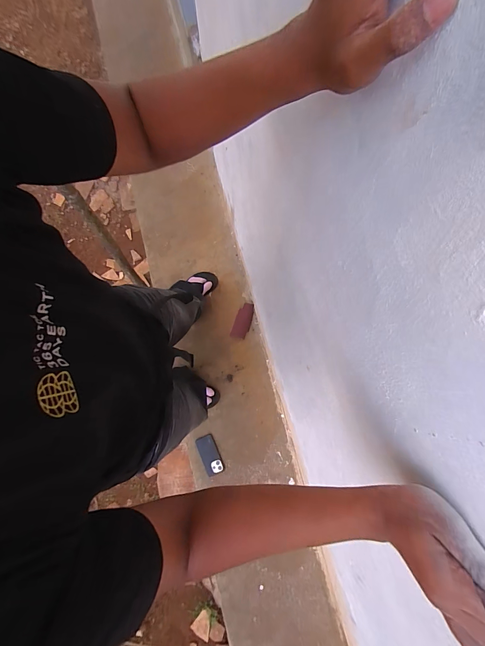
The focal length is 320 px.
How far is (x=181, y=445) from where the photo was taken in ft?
5.53

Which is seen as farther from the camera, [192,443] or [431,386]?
[192,443]

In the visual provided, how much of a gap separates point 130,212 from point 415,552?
247.4 centimetres

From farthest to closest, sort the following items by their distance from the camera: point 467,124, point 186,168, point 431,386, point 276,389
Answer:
point 186,168
point 276,389
point 431,386
point 467,124

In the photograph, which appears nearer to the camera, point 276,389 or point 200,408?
point 200,408

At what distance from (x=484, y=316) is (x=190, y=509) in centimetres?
38.0

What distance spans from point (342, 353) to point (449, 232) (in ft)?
0.93

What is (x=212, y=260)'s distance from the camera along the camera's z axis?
1.62 m

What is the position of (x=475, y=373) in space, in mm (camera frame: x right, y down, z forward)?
(155, 34, 214)

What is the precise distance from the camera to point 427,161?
20.5cm

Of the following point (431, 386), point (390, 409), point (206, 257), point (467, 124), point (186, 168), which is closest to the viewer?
point (467, 124)

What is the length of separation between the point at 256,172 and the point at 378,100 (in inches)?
21.31

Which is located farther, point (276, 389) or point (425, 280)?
point (276, 389)

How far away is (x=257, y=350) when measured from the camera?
1.53 m

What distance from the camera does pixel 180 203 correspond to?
1.76 metres

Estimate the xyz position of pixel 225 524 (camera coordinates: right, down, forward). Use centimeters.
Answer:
(-2.0, 23.7, 37.7)

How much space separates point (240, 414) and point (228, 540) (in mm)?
1136

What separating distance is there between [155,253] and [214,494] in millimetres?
1488

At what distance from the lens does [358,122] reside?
0.866 ft

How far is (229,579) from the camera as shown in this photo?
1365 millimetres

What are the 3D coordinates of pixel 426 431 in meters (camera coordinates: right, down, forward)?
(0.169, 0.100, 0.294)

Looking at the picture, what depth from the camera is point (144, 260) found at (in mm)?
2166

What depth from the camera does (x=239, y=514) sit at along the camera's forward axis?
14.99 inches
